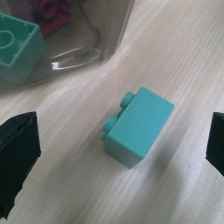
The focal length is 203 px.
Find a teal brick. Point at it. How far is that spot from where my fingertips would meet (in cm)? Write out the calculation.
Where the fingertips would meet: at (123, 125), depth ≈ 11.4 cm
Teal brick: at (137, 126), depth ≈ 9.4 cm
Forward = object depth - fingertip depth = 9.4 - 11.4 = -2.0 cm
Right of the fingertips ≈ 0.5 cm
Down from the fingertips ≈ -0.1 cm
Straight-line distance = √(forward² + right² + down²) = √((-2.0)² + 0.5² + (-0.1)²) = 2.1 cm
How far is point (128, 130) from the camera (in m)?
0.093
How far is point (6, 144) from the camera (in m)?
0.067
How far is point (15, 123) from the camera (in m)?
0.081
